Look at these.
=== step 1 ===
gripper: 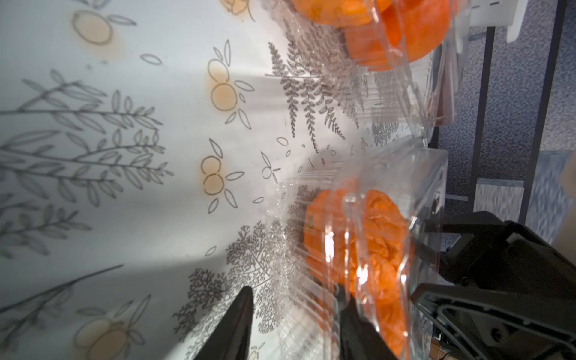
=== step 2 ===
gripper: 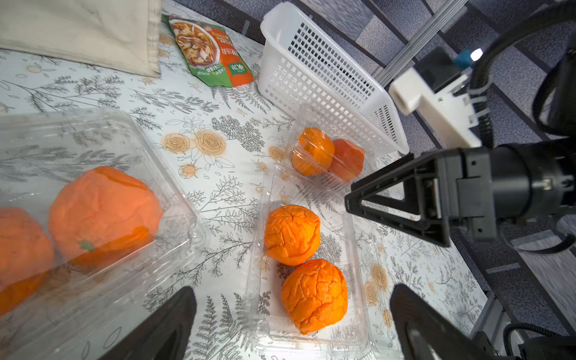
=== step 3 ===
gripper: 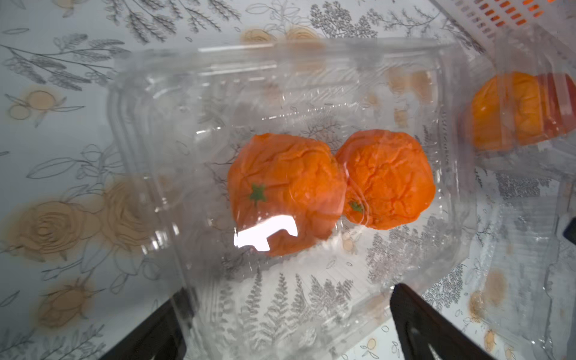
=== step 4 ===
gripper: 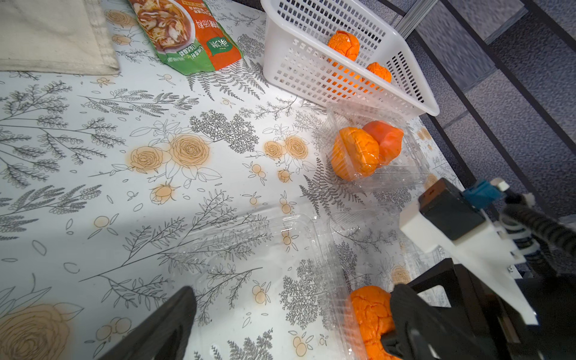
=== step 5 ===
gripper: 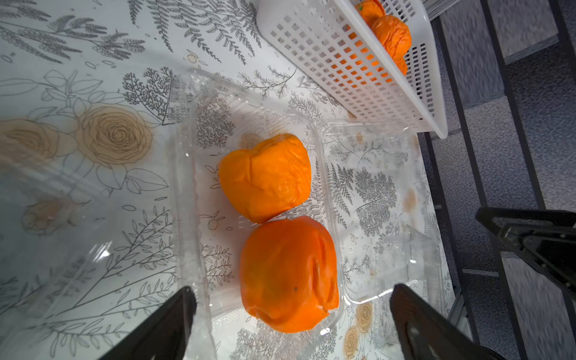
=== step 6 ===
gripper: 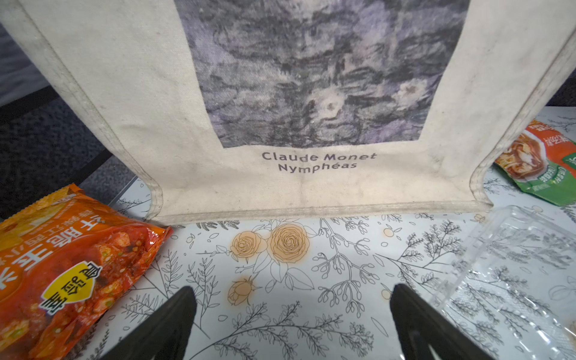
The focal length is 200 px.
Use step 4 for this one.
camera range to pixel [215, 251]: 7.7 inches.
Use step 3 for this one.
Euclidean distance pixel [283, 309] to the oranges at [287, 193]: 3.6 inches.
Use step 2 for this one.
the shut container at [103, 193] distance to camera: 5.4 inches.
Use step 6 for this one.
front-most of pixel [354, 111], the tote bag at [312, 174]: Pixel [354, 111].
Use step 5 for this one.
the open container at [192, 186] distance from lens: 6.5 inches.
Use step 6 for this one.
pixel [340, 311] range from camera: 6.1 inches.
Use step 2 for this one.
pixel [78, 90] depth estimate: 8.4 inches.
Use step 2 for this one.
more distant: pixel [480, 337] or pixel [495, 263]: Pixel [495, 263].
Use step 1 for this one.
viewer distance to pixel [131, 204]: 2.7 inches.
